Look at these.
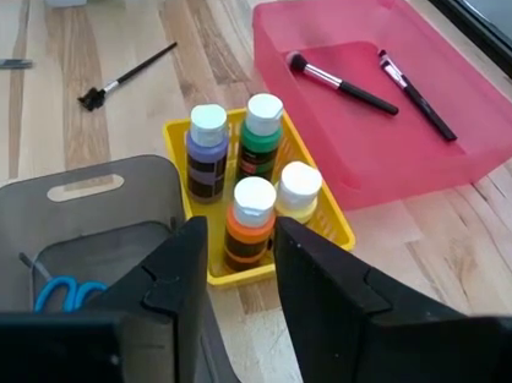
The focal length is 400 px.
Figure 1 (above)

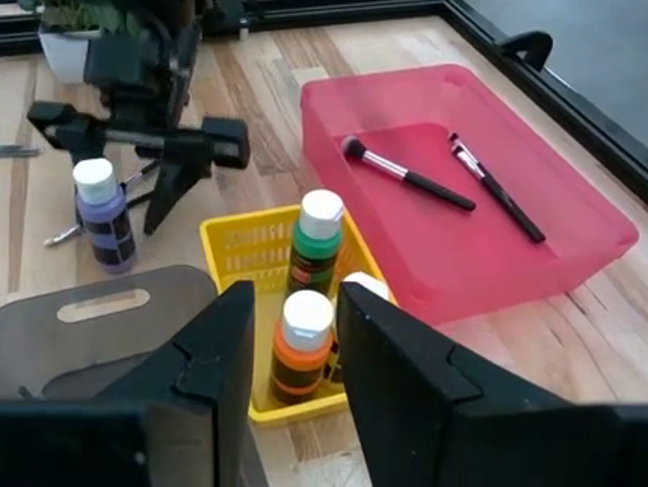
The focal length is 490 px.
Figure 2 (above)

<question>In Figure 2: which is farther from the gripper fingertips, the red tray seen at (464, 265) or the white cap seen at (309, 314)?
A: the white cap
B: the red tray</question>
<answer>B</answer>
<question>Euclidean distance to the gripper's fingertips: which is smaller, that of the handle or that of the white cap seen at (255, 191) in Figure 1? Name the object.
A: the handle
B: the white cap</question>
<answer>B</answer>
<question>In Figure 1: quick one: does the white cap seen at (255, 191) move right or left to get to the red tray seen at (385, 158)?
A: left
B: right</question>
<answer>B</answer>
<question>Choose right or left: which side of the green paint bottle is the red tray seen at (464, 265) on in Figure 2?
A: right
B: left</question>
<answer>A</answer>
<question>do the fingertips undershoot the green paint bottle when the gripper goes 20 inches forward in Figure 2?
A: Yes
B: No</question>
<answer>B</answer>
